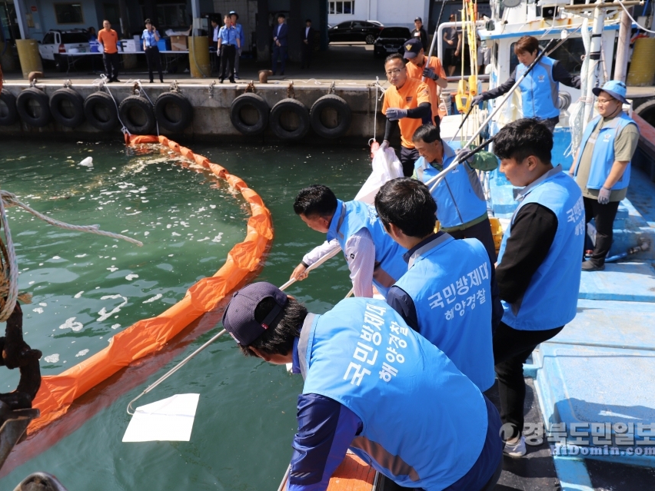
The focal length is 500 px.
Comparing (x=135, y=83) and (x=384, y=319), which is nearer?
(x=384, y=319)

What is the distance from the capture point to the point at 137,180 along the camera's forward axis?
976 cm

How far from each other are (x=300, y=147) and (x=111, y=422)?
9.64m

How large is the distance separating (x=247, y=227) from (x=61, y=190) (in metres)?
4.54

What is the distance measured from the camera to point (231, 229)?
7.26 meters

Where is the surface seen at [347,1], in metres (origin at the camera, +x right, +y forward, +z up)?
(1.23, 31.28, 15.26)

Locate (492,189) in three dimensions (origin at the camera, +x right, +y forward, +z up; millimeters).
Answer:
(2130, 6448, 725)

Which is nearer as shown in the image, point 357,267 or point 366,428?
point 366,428

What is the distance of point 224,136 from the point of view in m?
13.2

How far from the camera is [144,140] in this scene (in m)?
12.6

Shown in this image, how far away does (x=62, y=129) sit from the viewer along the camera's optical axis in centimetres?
1406

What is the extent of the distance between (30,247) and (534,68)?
6642 millimetres

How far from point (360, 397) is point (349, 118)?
36.7ft

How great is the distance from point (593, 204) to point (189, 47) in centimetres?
1427

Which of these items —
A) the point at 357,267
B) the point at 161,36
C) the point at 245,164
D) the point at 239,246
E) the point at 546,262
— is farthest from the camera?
the point at 161,36

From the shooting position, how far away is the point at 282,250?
6567mm

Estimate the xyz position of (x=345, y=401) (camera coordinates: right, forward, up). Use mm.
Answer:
(47, 1312, -409)

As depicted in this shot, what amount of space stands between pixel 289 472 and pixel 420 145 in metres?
2.74

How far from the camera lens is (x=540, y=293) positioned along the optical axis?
224 centimetres

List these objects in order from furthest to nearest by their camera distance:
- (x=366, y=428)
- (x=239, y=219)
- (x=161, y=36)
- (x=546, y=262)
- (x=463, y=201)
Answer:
(x=161, y=36) → (x=239, y=219) → (x=463, y=201) → (x=546, y=262) → (x=366, y=428)

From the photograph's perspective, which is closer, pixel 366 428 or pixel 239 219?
pixel 366 428

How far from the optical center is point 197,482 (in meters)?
3.22

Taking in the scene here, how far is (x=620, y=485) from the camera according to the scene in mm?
2329
